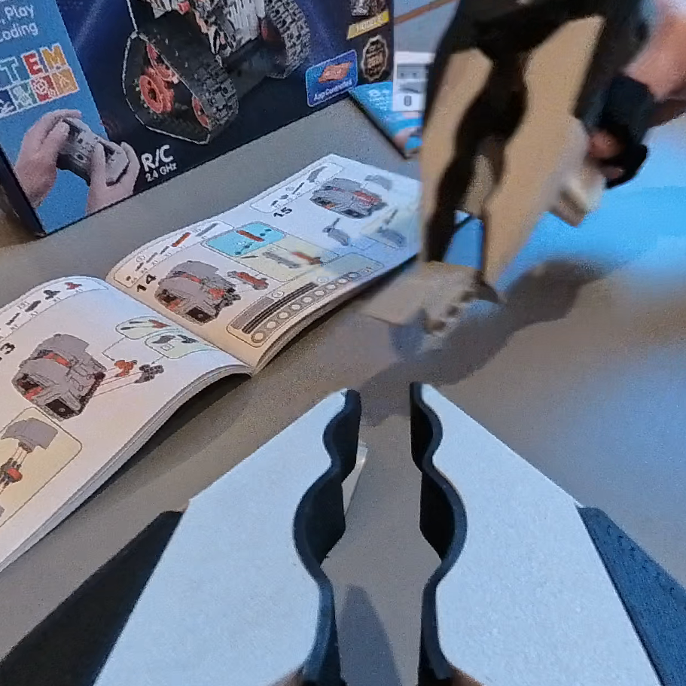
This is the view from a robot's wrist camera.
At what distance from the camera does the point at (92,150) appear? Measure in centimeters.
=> 40.5 centimeters
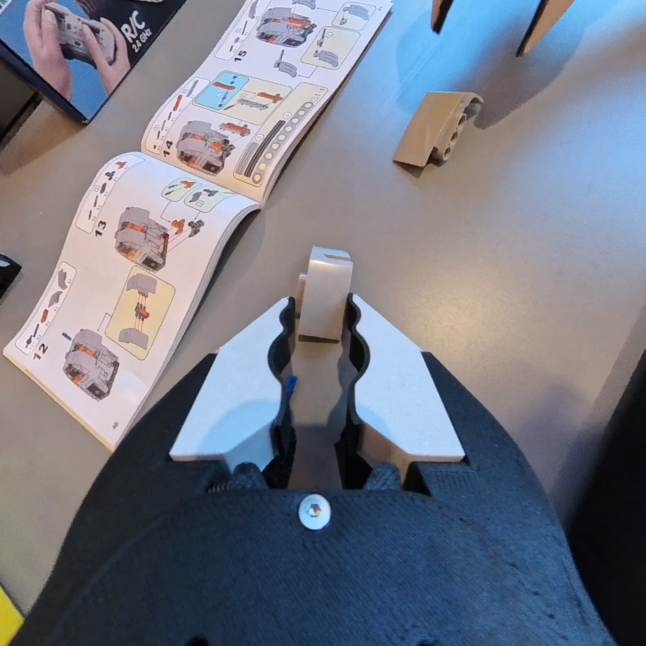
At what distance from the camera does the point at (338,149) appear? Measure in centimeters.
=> 18.4 centimeters
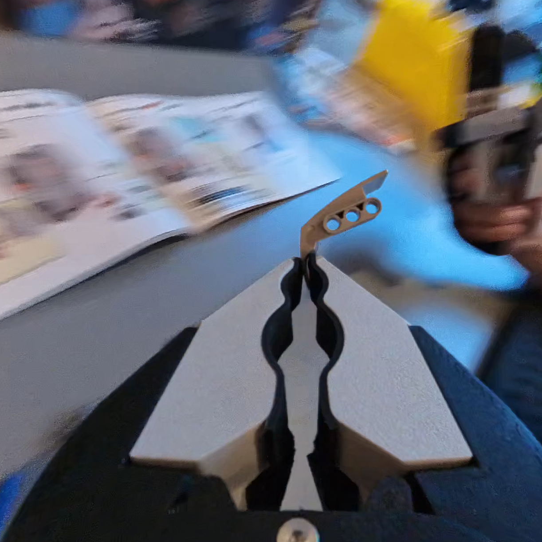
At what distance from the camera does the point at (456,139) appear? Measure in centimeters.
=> 25.7 centimeters
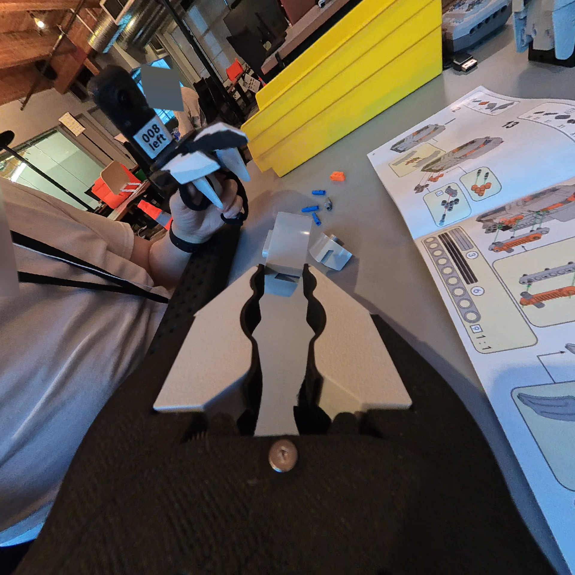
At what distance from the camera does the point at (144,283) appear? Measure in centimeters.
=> 38.6 centimeters
